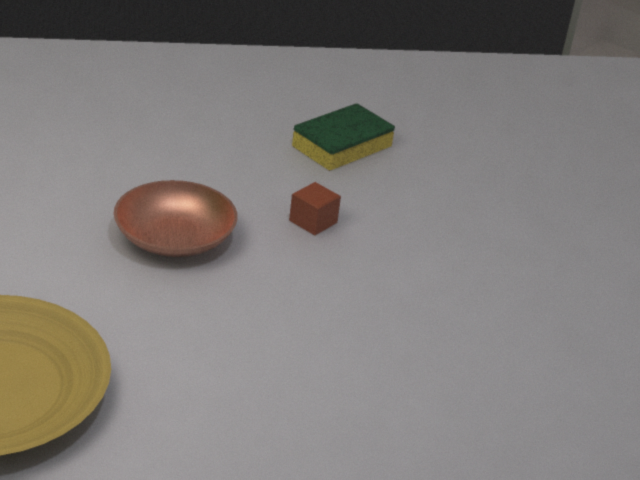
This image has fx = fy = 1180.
[request] camera to the bowl seen at column 175, row 217 distance pls
Tell me briefly.
[reply] Close to 110.8 centimetres.
[request] Which one is closer to the lens, the spot at column 331, row 43 or the cube seen at column 314, row 208, in this image? Tell me briefly.
[reply] The cube seen at column 314, row 208, by the look of it.
[request] I need the actual distance from the bowl seen at column 175, row 217 to the sponge seen at column 343, row 136, not the on-screen one. Tell me briefly.
[reply] About 21.3 centimetres.
[request] How far back from the lens is the sponge seen at column 343, row 136? Tell me briefly.
[reply] Roughly 122.1 centimetres from the viewpoint.
[request] Could you check which is nearer to the camera, the spot at column 607, row 91 or the spot at column 229, row 201? Tell me briefly.
[reply] The spot at column 229, row 201, it seems.
[request] Is the spot at column 313, row 221 or is the spot at column 3, row 398 the farther one from the camera? Tell me briefly.
[reply] The spot at column 313, row 221 is the more distant one.
